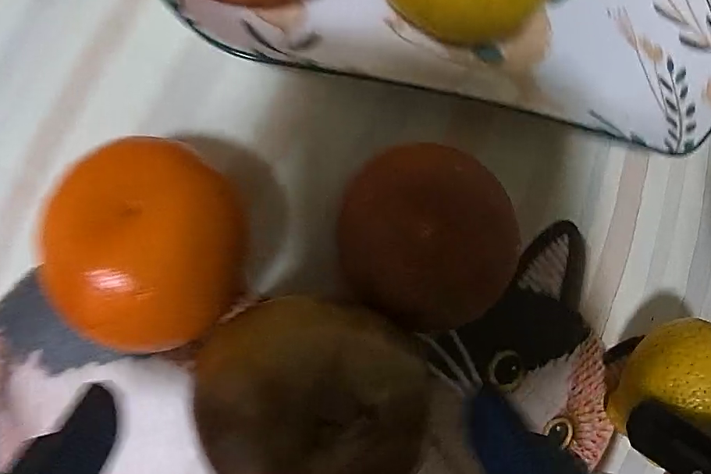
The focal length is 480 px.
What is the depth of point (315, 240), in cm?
16.5
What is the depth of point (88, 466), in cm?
8.4
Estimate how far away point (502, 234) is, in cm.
12.1
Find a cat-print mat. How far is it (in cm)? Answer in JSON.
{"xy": [545, 340], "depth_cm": 16.5}
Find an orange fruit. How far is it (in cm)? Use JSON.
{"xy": [143, 246], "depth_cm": 11.5}
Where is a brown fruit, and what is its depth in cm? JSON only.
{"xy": [311, 410], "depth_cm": 10.6}
